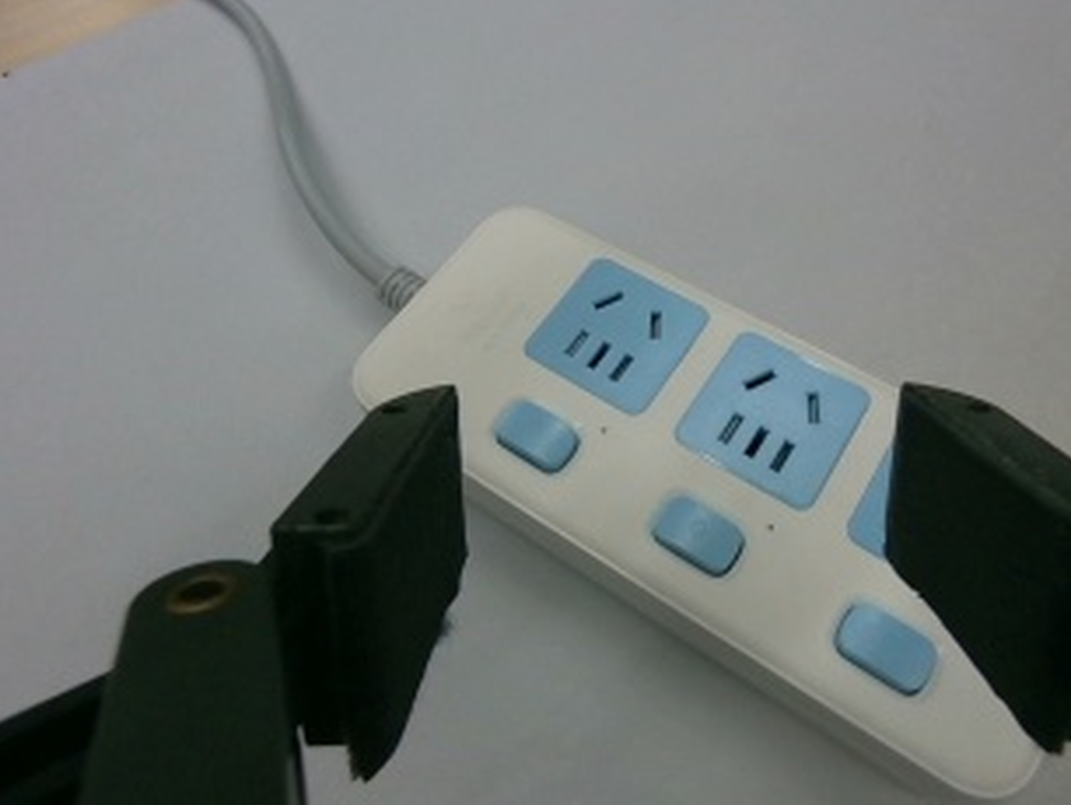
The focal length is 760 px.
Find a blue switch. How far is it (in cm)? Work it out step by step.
Location: (533, 432)
Edge pixels: (504, 413), (571, 458)
Span in pixels = √((571 − 504)² + (458 − 413)²) = 81 px
Physical span ≈ 1.9 cm
Depth = focal length × physical span / span in pixels = 760 × 1.9 / 81 = 17.8 cm
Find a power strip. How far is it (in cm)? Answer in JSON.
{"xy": [677, 442], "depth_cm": 17.0}
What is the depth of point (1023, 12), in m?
0.289
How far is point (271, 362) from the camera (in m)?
0.218
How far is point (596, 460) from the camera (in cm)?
16.9
